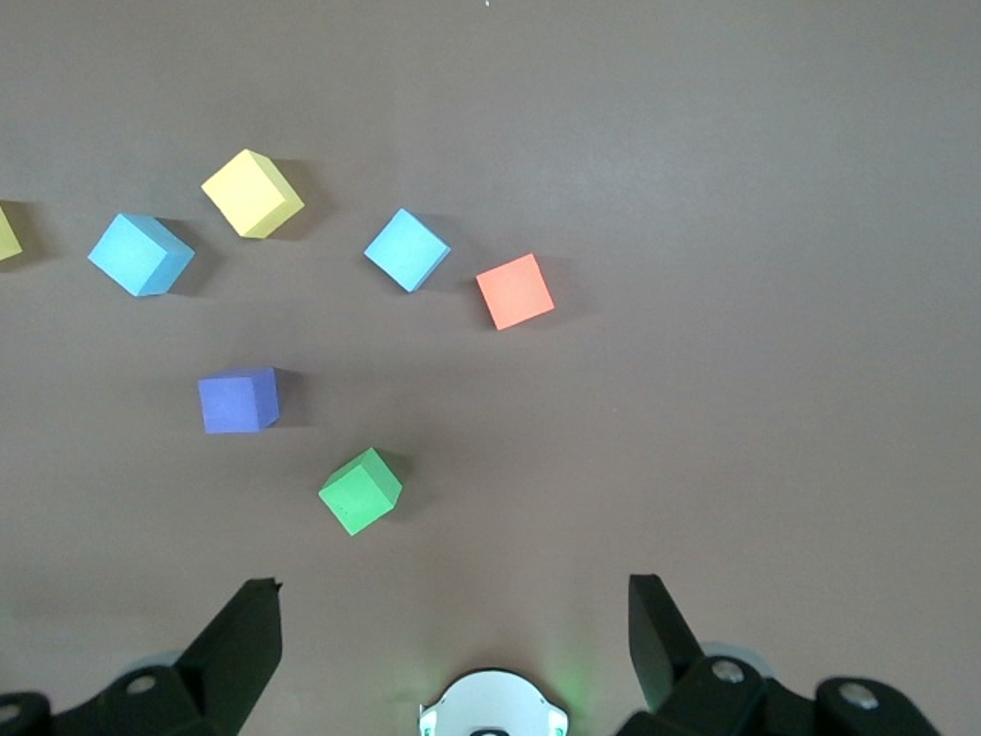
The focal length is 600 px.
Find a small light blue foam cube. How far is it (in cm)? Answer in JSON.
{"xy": [406, 252], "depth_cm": 59.6}
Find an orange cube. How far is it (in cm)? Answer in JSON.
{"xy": [512, 287], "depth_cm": 60.4}
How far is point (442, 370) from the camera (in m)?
0.679
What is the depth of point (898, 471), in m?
0.688
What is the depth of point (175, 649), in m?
0.754
